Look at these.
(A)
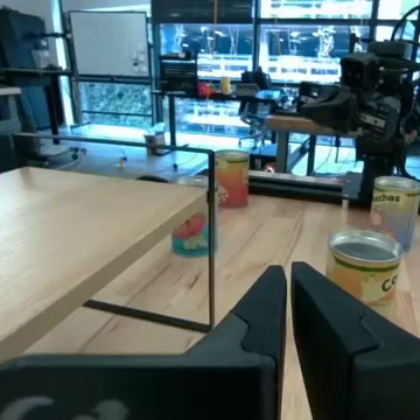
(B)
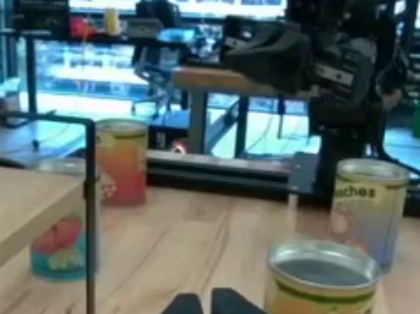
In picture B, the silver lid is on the right.
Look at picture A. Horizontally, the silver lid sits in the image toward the right.
